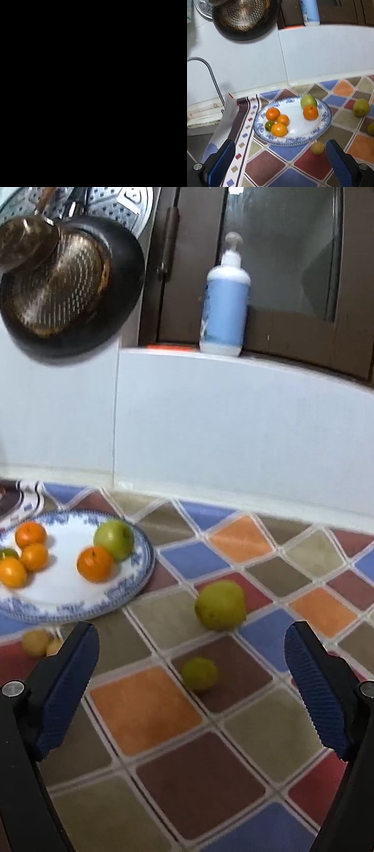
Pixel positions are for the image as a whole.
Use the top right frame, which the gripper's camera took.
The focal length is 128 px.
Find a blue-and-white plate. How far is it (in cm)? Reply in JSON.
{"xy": [321, 129], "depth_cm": 28.5}
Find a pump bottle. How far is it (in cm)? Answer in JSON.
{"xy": [309, 4], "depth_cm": 32.8}
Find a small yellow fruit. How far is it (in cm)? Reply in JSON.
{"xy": [317, 148], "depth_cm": 22.9}
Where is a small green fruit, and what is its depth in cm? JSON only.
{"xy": [372, 128], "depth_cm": 22.9}
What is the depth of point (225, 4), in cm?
26.3
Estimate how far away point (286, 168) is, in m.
0.226
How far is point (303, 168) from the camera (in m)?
0.218
